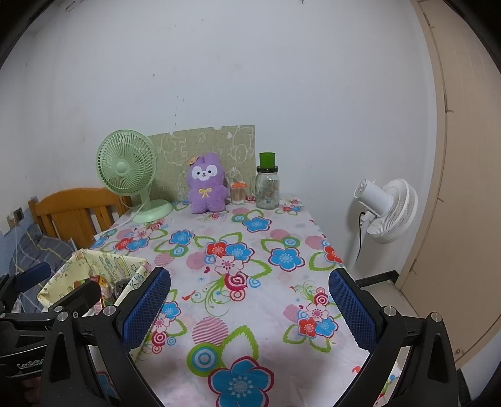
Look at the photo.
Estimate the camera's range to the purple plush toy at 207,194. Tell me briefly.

Looks like 24.7 inches.

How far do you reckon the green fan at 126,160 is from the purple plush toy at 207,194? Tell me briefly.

Somewhere around 11.4 inches.

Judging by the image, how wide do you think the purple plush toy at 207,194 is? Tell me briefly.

Something like 4.8 inches.

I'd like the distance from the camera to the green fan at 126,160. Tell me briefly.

Approximately 18.3 inches.

